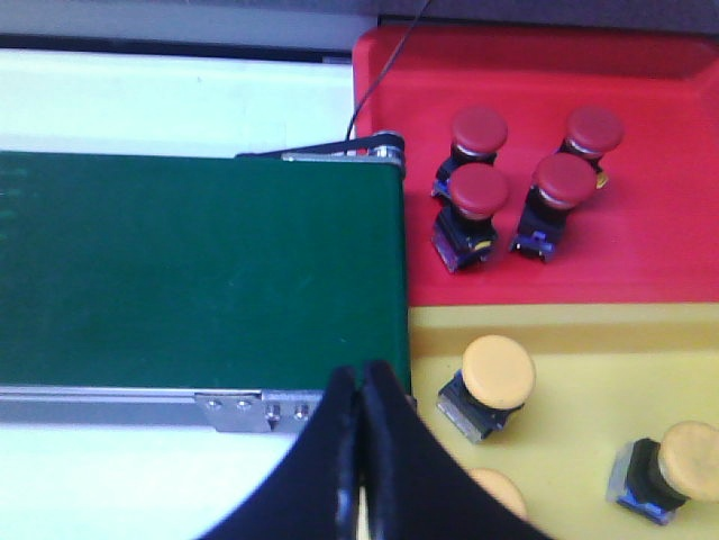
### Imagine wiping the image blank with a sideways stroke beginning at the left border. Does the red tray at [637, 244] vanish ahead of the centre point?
No

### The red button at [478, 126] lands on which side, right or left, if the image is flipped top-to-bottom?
Right

